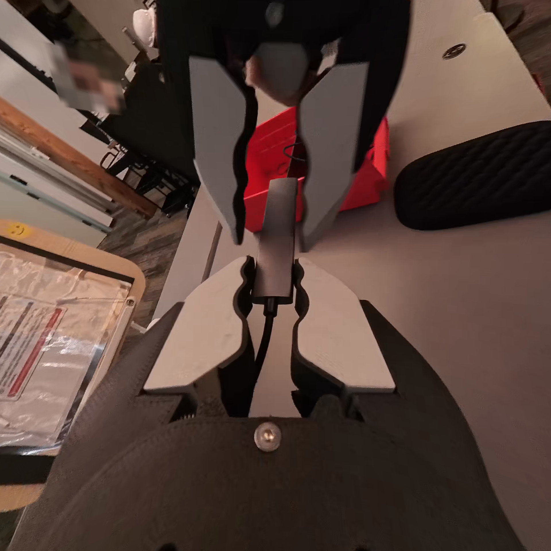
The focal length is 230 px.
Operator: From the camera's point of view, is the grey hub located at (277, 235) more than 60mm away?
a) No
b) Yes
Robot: b
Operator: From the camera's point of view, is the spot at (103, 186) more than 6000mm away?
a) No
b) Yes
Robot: a
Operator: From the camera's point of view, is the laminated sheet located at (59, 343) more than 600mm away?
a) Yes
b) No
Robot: b
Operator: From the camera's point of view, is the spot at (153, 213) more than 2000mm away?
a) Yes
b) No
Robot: a
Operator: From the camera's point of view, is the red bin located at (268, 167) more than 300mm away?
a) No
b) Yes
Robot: b
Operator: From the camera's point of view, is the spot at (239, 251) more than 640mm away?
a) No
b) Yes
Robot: a
